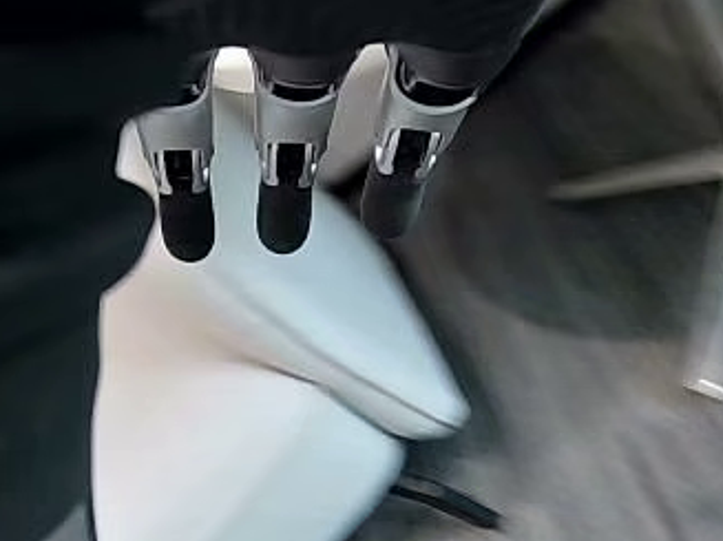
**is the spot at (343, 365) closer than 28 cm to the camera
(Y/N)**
N

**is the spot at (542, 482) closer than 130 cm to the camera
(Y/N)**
Y

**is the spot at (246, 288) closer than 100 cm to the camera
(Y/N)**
Y

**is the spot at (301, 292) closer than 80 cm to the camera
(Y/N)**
Y

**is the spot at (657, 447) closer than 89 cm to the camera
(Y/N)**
Y

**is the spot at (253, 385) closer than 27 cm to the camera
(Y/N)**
N

